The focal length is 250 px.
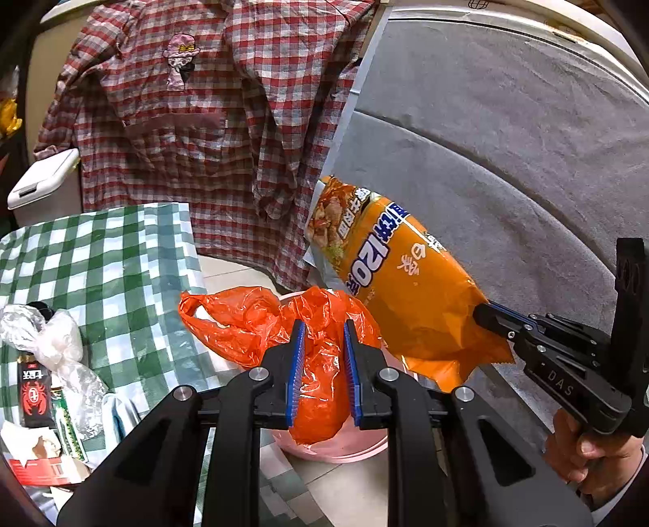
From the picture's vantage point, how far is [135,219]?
0.314 m

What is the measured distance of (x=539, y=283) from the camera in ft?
0.643

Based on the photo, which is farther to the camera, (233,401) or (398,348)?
(398,348)

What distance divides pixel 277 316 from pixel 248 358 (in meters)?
0.030

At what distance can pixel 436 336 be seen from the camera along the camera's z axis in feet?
0.604

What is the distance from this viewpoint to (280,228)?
0.628m

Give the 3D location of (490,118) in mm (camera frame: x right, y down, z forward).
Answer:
(191, -168, 204)

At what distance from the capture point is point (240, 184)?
58.9 cm

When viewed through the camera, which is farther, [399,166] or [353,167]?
[353,167]

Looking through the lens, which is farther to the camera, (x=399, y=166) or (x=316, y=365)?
(x=399, y=166)

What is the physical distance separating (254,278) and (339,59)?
61.4cm

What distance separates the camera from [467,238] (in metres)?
0.267

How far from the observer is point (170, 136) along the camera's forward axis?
47.1 cm

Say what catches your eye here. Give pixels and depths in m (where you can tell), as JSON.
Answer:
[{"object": "crumpled clear plastic wrap", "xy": [49, 337]}, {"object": "crumpled orange plastic bag", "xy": [284, 328]}, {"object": "red plaid shirt", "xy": [211, 106], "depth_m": 0.437}]

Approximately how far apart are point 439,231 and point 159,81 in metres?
0.681

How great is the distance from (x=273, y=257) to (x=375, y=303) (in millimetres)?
512

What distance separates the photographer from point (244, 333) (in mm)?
129

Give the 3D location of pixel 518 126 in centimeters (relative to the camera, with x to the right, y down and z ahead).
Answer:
(21.1, -15.0, 17.9)
